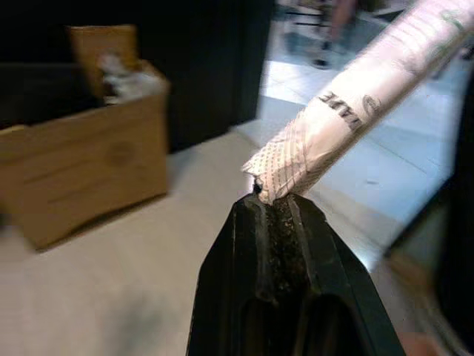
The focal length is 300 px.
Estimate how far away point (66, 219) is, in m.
0.803
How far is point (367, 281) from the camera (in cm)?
6.5
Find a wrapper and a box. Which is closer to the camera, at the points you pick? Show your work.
Wrapper: at (362, 96), depth ≈ 9.3 cm
Box: at (81, 163), depth ≈ 74.6 cm
Compare the depths: 9.3 < 74.6
Closer: wrapper
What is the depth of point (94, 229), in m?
0.872
